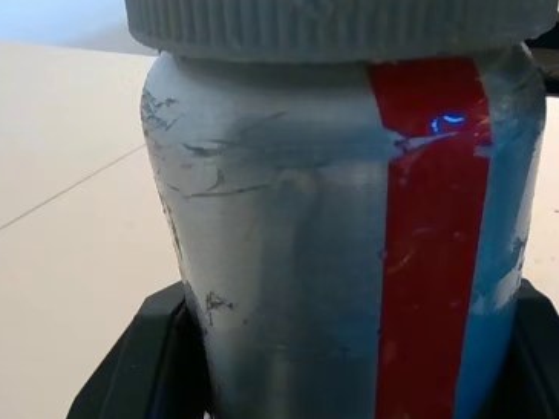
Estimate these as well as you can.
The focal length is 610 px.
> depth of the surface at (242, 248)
about 7.3 centimeters
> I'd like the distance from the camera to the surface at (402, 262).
about 7.0 centimeters
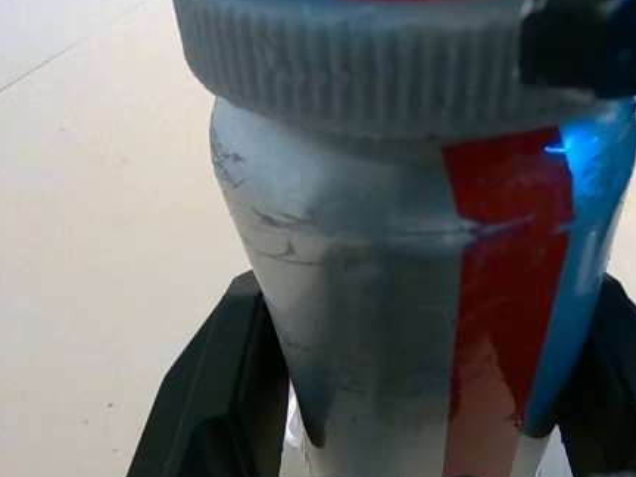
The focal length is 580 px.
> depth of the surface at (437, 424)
about 8.1 centimeters
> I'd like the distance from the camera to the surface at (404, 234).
about 6.1 centimeters
